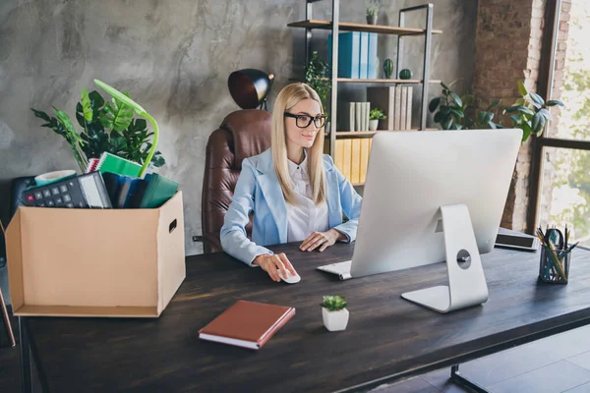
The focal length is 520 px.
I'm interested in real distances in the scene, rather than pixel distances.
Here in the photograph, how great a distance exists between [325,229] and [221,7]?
2.05 m

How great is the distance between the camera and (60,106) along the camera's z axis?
3.15 metres

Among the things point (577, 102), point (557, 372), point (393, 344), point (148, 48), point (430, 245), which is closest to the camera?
point (393, 344)

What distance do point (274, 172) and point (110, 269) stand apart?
3.24 ft

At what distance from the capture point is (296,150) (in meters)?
2.19

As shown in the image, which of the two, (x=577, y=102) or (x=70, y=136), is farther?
(x=577, y=102)

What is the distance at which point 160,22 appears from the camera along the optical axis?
3.35 meters

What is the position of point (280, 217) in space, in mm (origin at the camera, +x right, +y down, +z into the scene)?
(-57, 84, 2082)

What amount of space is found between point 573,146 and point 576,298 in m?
3.11

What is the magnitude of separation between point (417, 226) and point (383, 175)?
0.20 meters

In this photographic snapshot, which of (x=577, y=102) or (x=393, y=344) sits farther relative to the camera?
(x=577, y=102)

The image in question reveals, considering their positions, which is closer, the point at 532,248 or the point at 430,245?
the point at 430,245

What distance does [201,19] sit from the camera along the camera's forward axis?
136 inches

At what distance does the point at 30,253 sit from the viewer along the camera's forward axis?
1.22m

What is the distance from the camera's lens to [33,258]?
1.22 meters

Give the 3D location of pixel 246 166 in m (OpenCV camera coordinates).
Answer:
(-0.20, -0.12, 2.11)

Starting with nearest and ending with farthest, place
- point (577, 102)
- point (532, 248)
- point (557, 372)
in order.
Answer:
point (532, 248), point (557, 372), point (577, 102)

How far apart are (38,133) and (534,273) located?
9.13 feet

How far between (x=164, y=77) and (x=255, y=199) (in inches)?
66.8

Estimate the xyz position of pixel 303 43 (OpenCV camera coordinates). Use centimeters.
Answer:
(6, -113, 386)

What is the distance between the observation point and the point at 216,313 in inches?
50.3

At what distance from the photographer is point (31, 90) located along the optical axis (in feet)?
10.0

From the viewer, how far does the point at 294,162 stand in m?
2.21
